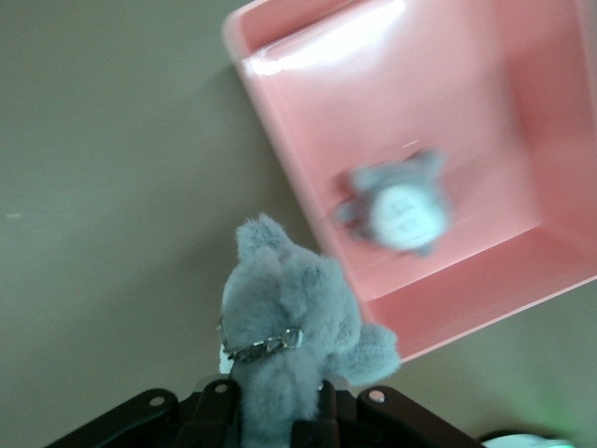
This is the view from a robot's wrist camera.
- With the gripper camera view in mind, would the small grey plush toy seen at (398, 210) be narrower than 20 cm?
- Yes
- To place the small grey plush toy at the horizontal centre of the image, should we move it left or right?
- Left
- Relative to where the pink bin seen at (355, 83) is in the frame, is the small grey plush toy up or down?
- Down
